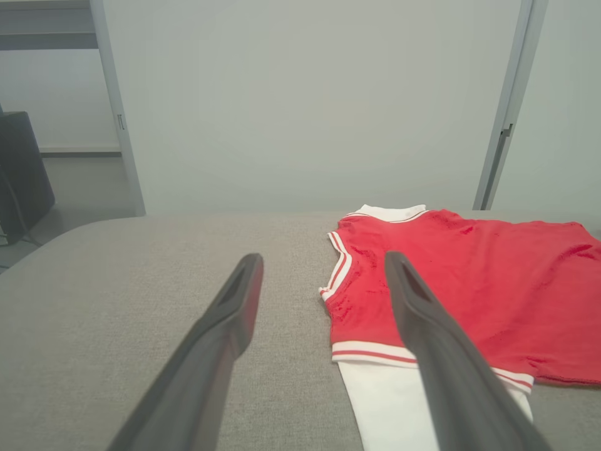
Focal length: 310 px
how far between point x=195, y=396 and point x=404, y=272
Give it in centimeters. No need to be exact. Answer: Looks like 6 centimeters.
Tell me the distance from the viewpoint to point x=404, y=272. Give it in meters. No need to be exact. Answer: Roughly 0.09 meters from the viewpoint.
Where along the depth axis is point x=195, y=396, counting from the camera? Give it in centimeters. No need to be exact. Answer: The camera is 6 centimeters from point x=195, y=396.
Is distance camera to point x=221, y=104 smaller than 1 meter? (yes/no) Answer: Yes.
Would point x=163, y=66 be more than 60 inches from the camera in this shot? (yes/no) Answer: No.
